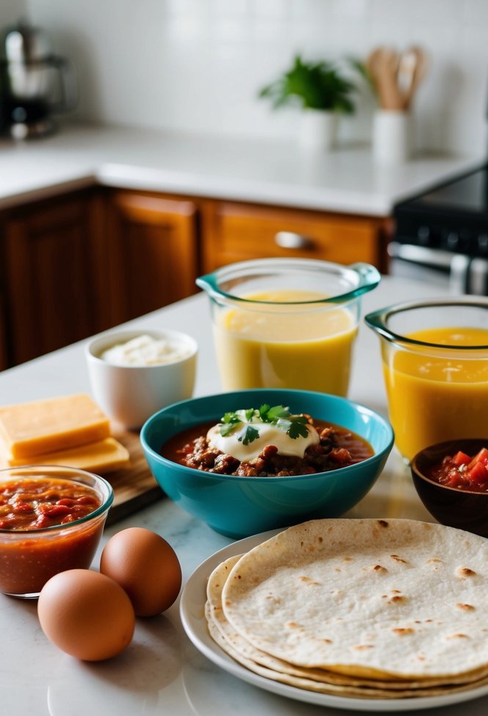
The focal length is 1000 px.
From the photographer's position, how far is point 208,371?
1550 mm

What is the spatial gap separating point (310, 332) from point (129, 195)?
1.87 m

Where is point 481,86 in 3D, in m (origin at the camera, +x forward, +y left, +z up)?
(3.07, -0.74, 0.84)

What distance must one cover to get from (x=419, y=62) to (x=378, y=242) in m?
0.67

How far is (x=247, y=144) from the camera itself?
3457 mm

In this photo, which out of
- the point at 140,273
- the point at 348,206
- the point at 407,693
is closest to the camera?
the point at 407,693

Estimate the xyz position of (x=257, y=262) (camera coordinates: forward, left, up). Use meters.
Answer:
(1.52, -0.02, 0.15)

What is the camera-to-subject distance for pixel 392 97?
3044 mm

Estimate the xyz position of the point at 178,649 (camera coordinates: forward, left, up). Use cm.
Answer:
(92, 6, -27)

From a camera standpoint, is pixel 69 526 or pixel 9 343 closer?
pixel 69 526

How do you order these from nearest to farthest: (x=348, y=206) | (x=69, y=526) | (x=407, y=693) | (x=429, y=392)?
(x=407, y=693), (x=69, y=526), (x=429, y=392), (x=348, y=206)

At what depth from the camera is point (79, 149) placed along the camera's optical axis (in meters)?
3.41

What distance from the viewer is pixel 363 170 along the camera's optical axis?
117 inches

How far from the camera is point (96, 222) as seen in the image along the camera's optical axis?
10.4 ft

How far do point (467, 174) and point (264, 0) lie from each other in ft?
3.30

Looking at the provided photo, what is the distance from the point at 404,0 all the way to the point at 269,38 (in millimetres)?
517

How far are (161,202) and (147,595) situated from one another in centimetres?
220

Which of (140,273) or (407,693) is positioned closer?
(407,693)

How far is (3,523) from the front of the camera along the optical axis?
3.22 ft

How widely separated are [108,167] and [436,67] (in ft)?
3.53

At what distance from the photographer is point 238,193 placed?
112 inches

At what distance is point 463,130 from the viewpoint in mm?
3158

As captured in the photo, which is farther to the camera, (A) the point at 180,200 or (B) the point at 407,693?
(A) the point at 180,200
